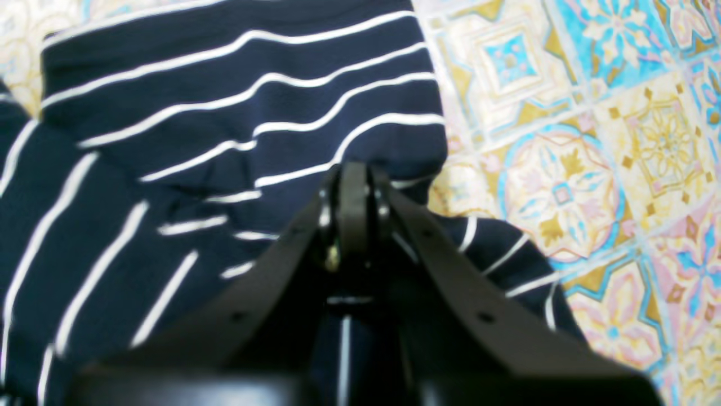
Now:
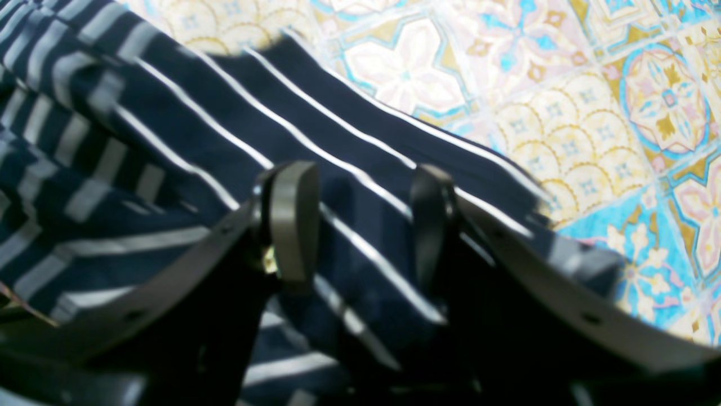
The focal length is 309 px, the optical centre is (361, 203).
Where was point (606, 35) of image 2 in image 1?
[490, 116]
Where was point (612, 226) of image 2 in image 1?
hidden
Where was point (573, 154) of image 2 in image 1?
hidden
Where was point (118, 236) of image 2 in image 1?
out of view
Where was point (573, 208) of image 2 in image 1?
hidden
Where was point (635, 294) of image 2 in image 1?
out of view
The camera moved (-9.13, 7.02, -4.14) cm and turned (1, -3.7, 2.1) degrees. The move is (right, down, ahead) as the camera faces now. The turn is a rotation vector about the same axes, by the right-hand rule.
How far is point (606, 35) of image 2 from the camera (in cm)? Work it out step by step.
Match in image 1: (490, 116)
Lens distortion: small
Corrected for the turn = (490, 116) rotated by (-1, 3.7, -2.1) degrees = (510, 114)
Disparity in x = 510 − 606 = -96 px
Pixels from centre = 510 − 361 = 149 px
Depth = (focal length × move right − pixels from centre × move ahead) / disparity = (309 × (-9.13) − 149 × (-4.14)) / (-96) = (-2821.17 − (-616.86)) / (-96) = -2204.31 / (-96) = 23.0 cm
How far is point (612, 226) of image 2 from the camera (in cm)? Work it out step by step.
Match in image 1: hidden, so can't triangulate
Depth by eye ≈ 20.5 cm
